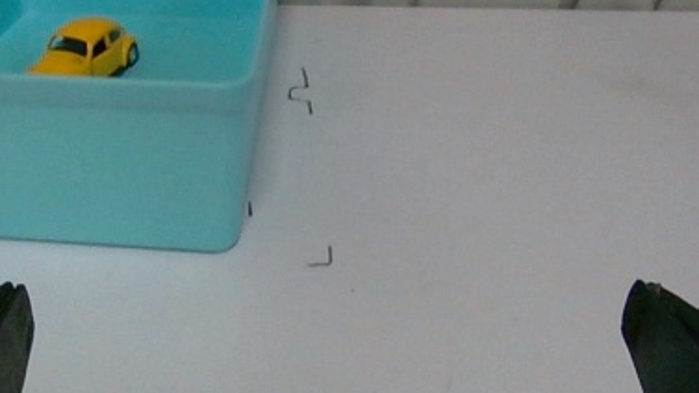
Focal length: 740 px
Is the gripper more to the left than the toy at <91, 47> is? Yes or no? -> No
depth of the toy at <91, 47>
Answer in cm. -> 51.6 centimetres
